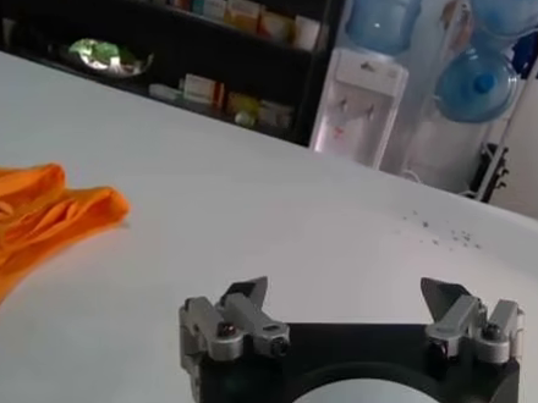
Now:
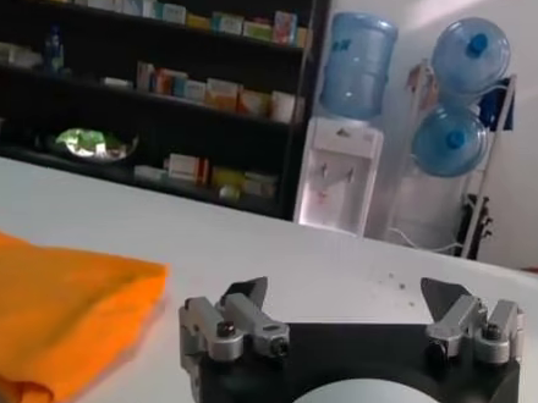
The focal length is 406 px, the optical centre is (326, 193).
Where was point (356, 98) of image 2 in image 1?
[384, 30]
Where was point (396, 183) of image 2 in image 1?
[416, 125]
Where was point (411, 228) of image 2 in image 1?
[425, 172]
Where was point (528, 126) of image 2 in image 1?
out of view
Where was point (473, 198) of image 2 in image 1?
[493, 148]
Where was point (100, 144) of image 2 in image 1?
[115, 58]
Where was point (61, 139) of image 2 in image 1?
[74, 49]
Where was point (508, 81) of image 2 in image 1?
out of view
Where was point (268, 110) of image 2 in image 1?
[290, 35]
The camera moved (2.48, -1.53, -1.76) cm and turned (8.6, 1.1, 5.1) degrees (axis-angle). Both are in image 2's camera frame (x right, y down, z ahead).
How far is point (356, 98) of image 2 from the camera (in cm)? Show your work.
Match in image 1: (384, 30)
Lens distortion: small
With the camera's turn undone = (384, 30) rotated by (-8.6, -1.1, -5.1) degrees = (362, 94)
Shift in x = 362 - 356 = 6 px, too small to triangulate
Depth by eye ≈ 159.0 cm
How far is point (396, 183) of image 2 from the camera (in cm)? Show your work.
Match in image 1: (416, 125)
Lens distortion: small
With the camera's turn undone = (416, 125) rotated by (-8.6, -1.1, -5.1) degrees = (403, 179)
Shift in x = 403 - 396 = 7 px, too small to triangulate
Depth by eye ≈ 192.4 cm
